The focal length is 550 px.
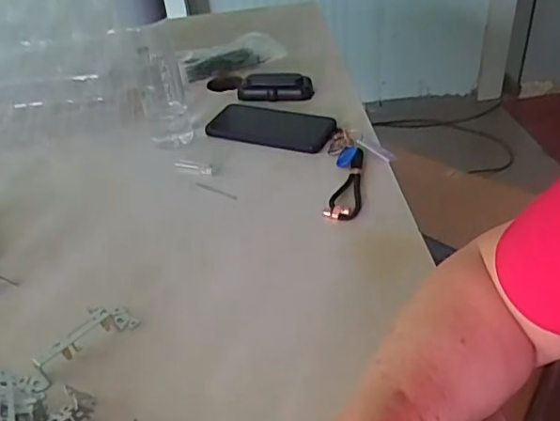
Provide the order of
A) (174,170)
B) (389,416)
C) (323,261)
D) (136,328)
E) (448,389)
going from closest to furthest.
(389,416)
(448,389)
(136,328)
(323,261)
(174,170)

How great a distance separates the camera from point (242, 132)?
727 millimetres

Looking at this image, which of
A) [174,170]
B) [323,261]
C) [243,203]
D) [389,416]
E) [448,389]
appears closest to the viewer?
[389,416]

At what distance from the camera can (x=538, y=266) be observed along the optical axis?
0.348 metres

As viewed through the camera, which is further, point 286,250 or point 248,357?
point 286,250

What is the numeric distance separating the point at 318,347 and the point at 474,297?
0.133m

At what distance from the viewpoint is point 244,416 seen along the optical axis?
1.346ft

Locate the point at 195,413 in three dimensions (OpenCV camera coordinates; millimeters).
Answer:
(-64, 155, 418)

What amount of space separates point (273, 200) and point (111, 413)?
0.280m

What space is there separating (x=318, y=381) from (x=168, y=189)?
1.075ft

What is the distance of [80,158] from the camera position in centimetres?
70.6

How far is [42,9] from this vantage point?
661 millimetres

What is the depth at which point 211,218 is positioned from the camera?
1.998 feet

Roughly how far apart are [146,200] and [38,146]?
212mm

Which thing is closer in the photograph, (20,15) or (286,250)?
(286,250)

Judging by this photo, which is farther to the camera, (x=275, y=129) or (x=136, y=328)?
(x=275, y=129)

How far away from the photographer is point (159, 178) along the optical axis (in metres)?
0.680

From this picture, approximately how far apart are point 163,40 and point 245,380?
417 mm

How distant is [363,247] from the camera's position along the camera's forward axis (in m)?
0.554

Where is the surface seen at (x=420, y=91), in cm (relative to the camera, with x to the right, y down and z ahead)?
(59.2, -50.1, 231.2)

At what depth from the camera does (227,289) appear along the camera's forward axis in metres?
0.518

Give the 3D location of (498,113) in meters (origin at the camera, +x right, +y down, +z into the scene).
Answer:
(0.940, -0.419, 2.360)

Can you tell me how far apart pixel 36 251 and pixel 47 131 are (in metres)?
0.254
